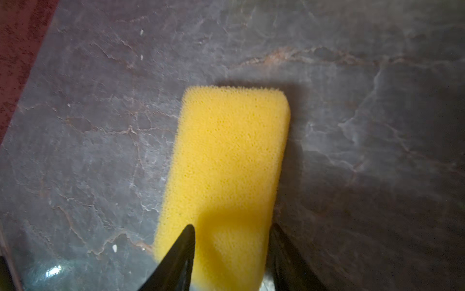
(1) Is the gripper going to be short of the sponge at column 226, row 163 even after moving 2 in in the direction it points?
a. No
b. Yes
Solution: a
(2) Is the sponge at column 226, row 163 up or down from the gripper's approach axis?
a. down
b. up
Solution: b
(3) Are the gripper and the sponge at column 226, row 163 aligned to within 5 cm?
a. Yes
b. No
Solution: a
